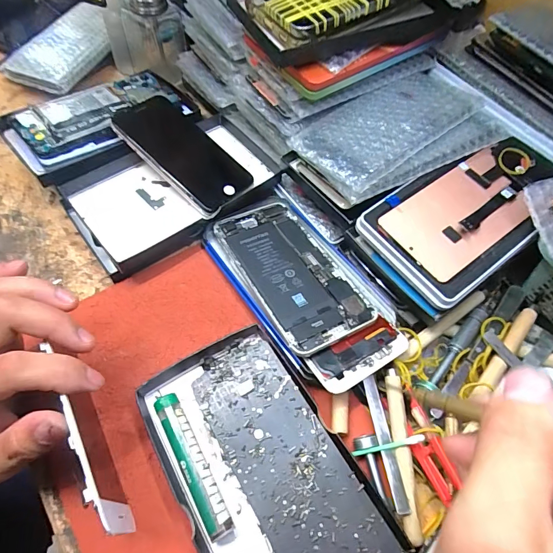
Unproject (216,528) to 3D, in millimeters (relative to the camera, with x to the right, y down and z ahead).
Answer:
(-36, 151, 231)

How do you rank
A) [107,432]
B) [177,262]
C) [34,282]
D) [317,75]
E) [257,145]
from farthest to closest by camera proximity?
[257,145] > [177,262] > [317,75] > [107,432] > [34,282]

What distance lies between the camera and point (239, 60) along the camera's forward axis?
0.36 metres

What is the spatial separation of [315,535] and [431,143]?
0.30 m

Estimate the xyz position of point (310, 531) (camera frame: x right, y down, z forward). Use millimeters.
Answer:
(21, 155, 233)

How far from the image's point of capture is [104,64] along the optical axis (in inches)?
18.49

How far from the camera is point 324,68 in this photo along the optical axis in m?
0.31

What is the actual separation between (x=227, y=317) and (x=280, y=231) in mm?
95

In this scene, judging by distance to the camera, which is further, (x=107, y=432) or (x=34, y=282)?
(x=107, y=432)

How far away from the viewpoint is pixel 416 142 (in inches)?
12.66

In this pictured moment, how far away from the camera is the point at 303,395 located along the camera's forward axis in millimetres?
276

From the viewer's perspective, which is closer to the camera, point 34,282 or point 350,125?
point 34,282

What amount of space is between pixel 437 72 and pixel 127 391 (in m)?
0.41

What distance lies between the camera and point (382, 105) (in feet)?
1.15

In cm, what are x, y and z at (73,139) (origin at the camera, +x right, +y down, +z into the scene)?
(-18.7, -12.6, 35.4)

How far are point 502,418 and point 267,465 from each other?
0.17 metres

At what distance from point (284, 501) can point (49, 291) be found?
193mm

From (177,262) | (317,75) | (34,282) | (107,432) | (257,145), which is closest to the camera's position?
(34,282)

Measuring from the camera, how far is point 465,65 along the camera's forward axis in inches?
14.32

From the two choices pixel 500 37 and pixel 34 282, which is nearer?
pixel 34 282

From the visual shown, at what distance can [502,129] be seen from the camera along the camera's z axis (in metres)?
0.34

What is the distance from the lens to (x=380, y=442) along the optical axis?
26.3 cm

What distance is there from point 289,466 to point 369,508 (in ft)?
0.18
